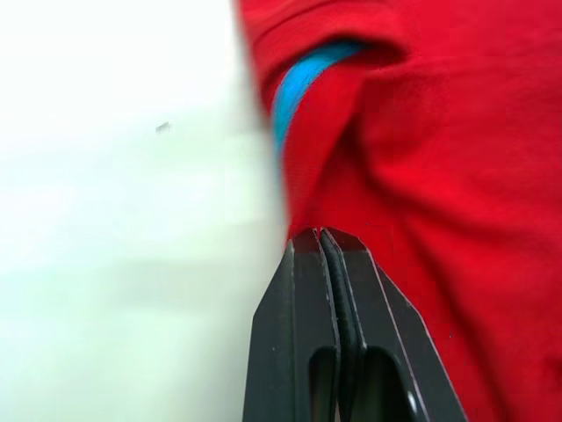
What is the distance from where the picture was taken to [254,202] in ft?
0.369

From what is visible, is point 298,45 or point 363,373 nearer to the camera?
point 363,373

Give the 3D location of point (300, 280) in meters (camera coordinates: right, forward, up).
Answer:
(0.004, 0.065, -0.013)

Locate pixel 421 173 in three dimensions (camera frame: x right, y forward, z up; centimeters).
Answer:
(4.2, 10.3, 1.1)

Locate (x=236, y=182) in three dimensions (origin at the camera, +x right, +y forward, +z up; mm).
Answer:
(-15, 118, 9)

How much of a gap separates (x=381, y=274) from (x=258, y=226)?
4.8 centimetres

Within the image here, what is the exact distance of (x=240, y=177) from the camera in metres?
0.118

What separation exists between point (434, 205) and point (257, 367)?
0.070m

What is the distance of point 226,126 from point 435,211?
0.079 meters

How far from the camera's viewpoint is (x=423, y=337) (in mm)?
60

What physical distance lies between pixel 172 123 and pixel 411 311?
4.53 inches

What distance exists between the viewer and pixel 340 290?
2.63 inches

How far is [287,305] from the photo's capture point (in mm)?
63

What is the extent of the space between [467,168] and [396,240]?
0.109ft

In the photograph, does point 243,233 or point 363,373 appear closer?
point 363,373

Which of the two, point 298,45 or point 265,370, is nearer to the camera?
point 265,370

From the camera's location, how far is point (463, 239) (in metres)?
0.095

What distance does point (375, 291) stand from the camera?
6.6cm

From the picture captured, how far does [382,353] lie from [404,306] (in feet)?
0.041

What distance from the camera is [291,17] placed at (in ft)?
0.429

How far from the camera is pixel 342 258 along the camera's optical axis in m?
0.071
